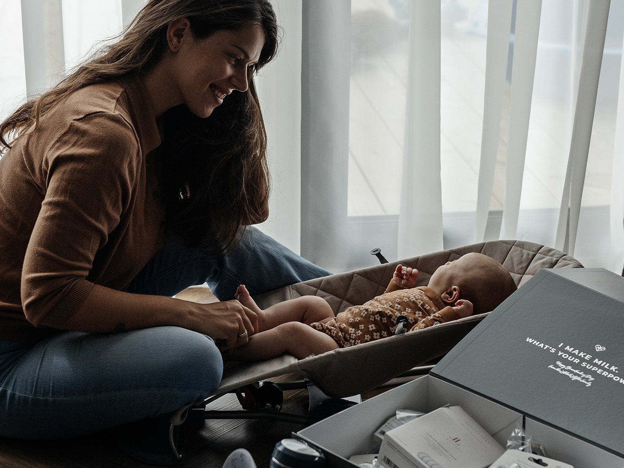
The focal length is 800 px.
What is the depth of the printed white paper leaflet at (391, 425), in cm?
137.5
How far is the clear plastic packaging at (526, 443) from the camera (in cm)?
131.2
